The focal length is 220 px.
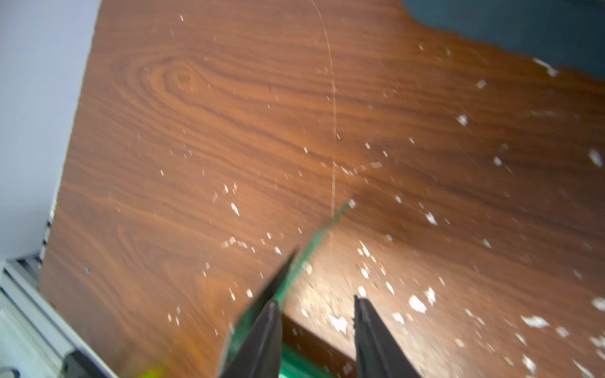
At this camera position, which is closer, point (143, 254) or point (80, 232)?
point (143, 254)

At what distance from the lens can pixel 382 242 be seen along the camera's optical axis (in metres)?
0.158

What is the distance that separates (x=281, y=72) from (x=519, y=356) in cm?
25.0

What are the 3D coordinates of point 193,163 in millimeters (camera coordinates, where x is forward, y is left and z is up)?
(235, 114, 25)

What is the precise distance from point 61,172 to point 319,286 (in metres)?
0.427

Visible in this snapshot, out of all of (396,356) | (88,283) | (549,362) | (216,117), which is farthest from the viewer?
(88,283)

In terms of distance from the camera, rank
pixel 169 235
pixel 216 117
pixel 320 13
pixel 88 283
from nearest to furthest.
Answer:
pixel 320 13, pixel 216 117, pixel 169 235, pixel 88 283

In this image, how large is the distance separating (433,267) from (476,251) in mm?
27

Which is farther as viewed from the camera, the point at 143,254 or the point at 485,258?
the point at 143,254

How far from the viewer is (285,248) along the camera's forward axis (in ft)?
0.620

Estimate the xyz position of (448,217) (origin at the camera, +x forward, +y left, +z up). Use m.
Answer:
(0.141, -0.097, -0.018)

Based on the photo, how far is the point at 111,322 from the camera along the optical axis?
0.283m

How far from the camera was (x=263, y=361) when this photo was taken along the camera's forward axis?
0.059 m

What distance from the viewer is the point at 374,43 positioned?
165mm

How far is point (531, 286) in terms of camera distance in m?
0.123

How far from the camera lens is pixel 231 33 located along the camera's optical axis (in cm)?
22.2

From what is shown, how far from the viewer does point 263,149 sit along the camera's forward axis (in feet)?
0.658

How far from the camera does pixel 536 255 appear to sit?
4.82 inches

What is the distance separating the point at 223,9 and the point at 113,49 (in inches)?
7.34

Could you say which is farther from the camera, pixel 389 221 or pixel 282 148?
pixel 282 148

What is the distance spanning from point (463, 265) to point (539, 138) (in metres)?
0.084

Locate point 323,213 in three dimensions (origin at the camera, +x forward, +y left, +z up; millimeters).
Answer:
(176, -18, -19)

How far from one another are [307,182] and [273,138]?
5.0 centimetres
